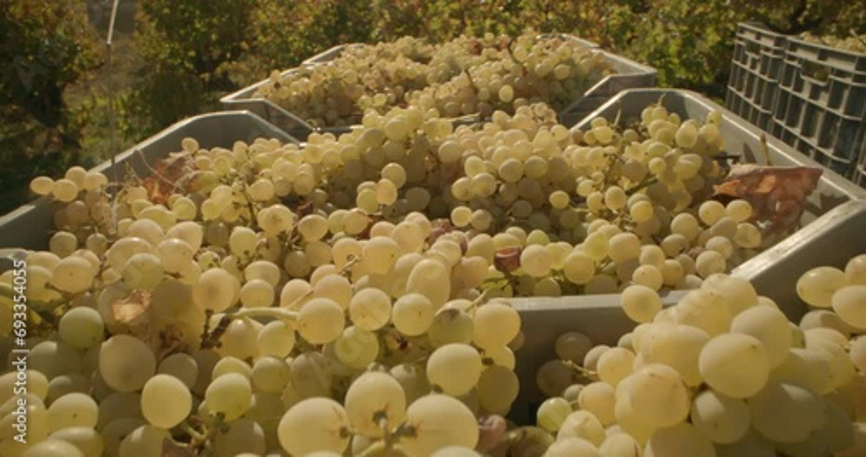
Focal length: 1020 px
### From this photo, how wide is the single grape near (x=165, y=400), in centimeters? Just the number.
1.7

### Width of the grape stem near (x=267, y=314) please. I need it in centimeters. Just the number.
0.3

